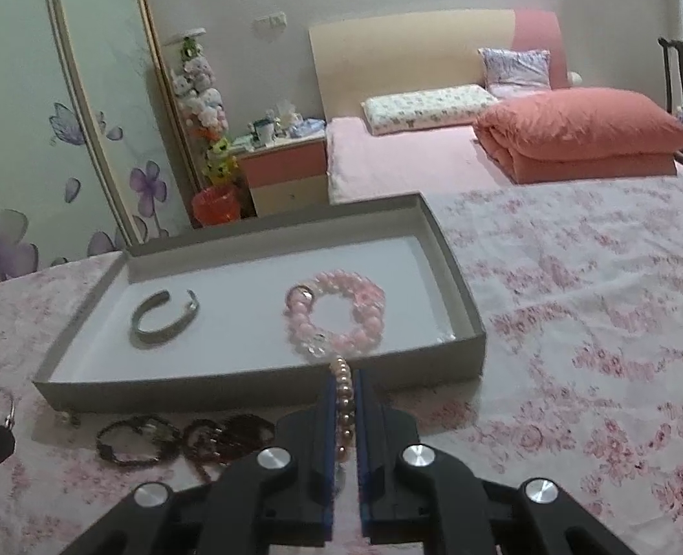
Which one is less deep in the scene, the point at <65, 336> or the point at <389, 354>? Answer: The point at <389, 354> is nearer the lens.
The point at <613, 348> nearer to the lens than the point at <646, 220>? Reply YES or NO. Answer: YES
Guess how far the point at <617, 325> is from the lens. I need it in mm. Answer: The camera is 227 millimetres from the point at <617, 325>.
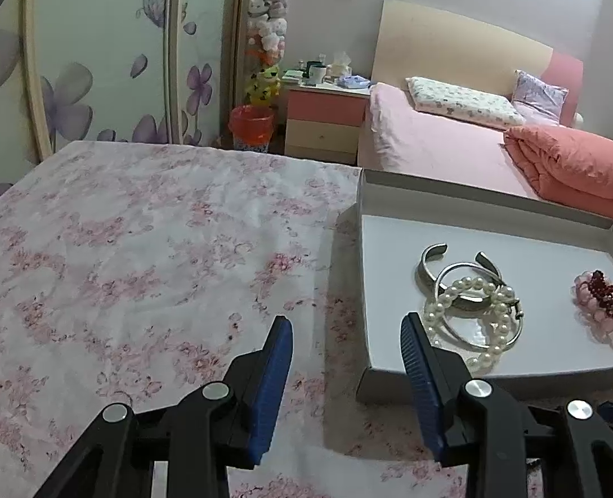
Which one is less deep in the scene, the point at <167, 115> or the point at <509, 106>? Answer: The point at <167, 115> is nearer the lens.
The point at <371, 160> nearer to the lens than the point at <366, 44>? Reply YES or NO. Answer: YES
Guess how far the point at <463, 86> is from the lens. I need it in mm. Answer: The camera is 1860 millimetres from the point at <463, 86>.
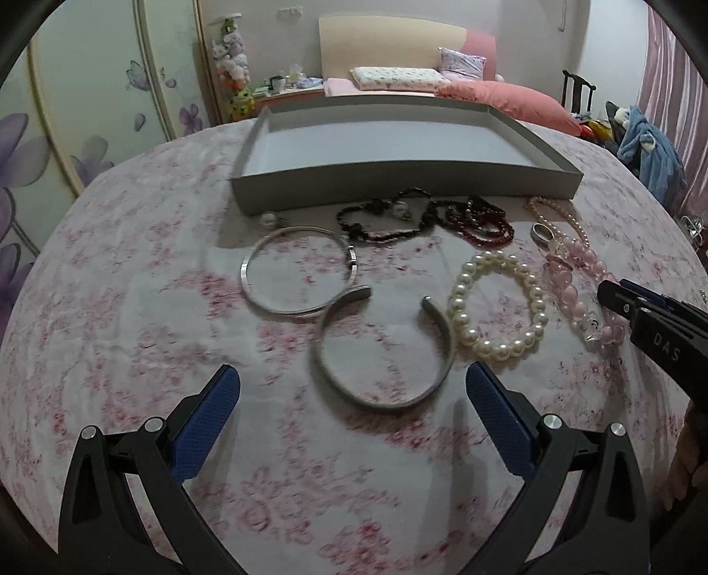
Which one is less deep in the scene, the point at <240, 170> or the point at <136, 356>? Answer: The point at <136, 356> is nearer the lens.
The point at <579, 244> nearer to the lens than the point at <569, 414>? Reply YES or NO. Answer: NO
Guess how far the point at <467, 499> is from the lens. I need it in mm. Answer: The camera is 83 millimetres from the point at <467, 499>.
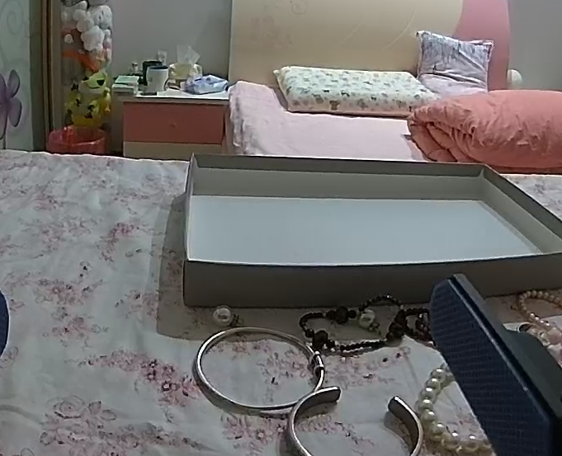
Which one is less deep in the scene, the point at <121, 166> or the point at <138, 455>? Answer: The point at <138, 455> is nearer the lens.
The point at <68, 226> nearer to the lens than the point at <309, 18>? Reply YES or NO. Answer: YES
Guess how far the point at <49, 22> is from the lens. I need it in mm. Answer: The camera is 2087 millimetres from the point at <49, 22>.
